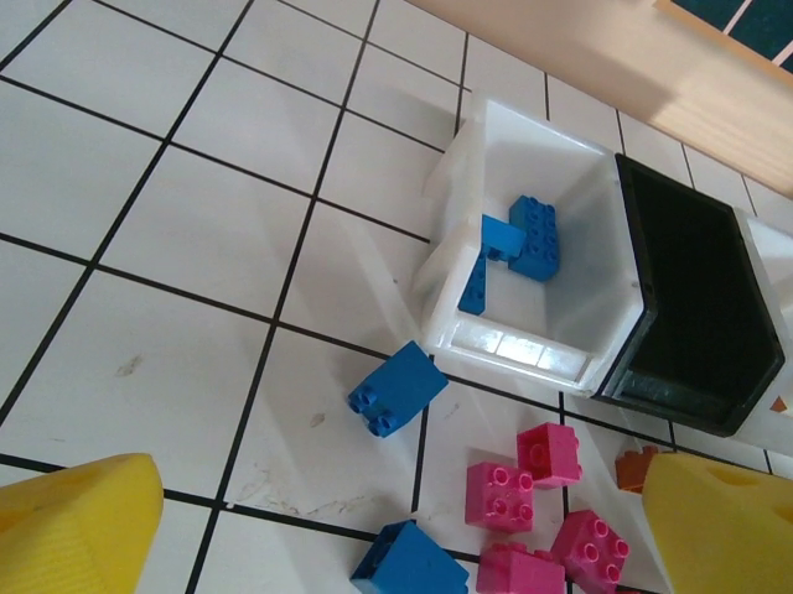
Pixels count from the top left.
- If a caption for this image read 'the blue lego seen at (403, 562) is on the left, the blue brick seen at (529, 215) is on the right', would the caption contain an error?
- No.
- Sweeping a sheet leftward across the whole view, which ends up covered last: the blue lego seen at (403, 562) or the blue brick seen at (529, 215)?
- The blue lego.
- In a left-right flipped copy of this image, is the gripper to the left or right of the pink brick seen at (499, 491)?
- Right.
